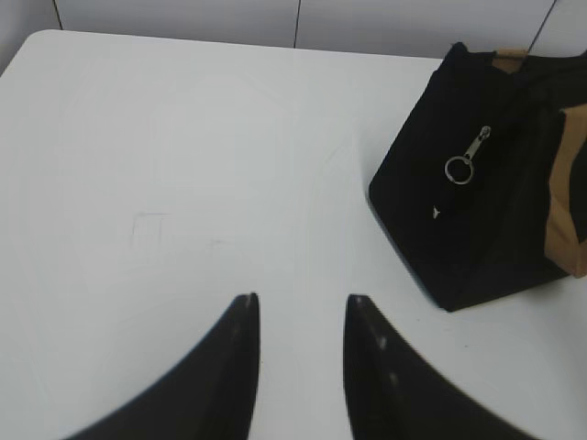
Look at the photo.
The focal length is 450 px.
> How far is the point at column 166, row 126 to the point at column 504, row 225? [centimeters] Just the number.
35.1
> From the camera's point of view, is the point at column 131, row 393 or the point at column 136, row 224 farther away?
point at column 136, row 224
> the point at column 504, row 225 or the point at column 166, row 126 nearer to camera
point at column 504, row 225
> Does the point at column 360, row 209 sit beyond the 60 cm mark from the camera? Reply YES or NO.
NO.
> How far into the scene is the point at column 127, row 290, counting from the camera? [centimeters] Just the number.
35.3
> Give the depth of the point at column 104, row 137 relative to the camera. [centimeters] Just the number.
46.4
